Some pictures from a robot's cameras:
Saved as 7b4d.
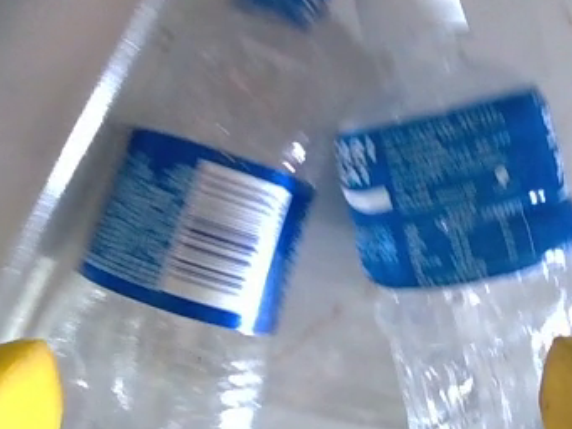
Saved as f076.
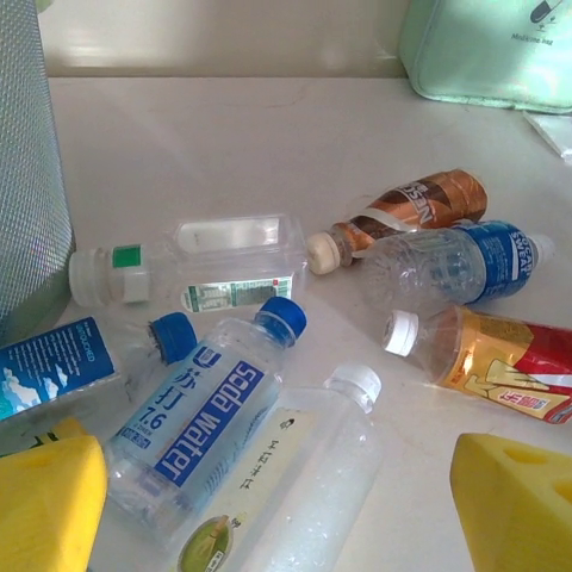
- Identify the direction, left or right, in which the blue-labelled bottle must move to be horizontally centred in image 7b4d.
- left
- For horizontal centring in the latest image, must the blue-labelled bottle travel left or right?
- right
